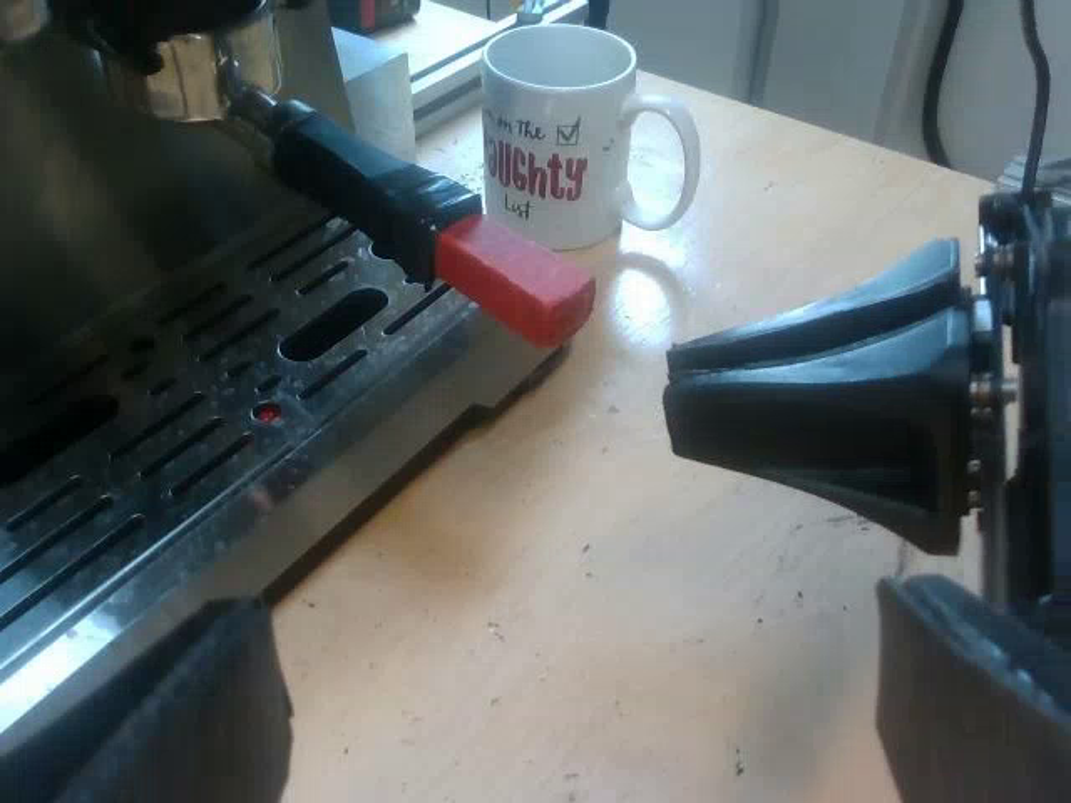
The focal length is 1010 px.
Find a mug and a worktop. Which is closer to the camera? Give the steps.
Mug: pixel (561, 126), depth ~ 51.1 cm
Worktop: pixel (553, 571), depth ~ 40.1 cm
Compare the depths: 40.1 < 51.1
Closer to the camera: worktop
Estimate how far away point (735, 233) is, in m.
0.58
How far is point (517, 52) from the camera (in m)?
0.56
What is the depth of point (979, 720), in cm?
9.4
